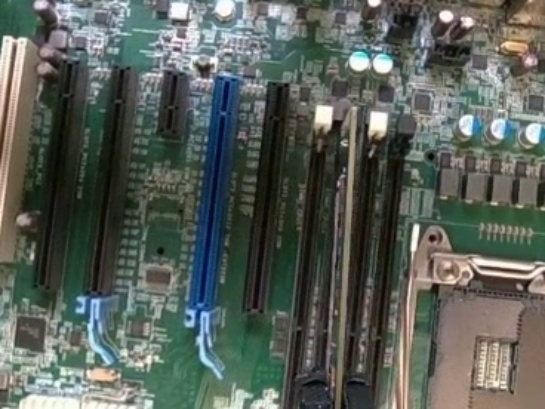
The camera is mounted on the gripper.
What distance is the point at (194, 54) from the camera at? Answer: 238 mm
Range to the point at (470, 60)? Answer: 229 mm
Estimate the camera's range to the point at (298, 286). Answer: 226 mm
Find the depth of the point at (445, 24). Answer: 227 mm
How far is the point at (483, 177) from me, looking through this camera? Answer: 227 mm
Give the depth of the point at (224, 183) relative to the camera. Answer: 225 mm
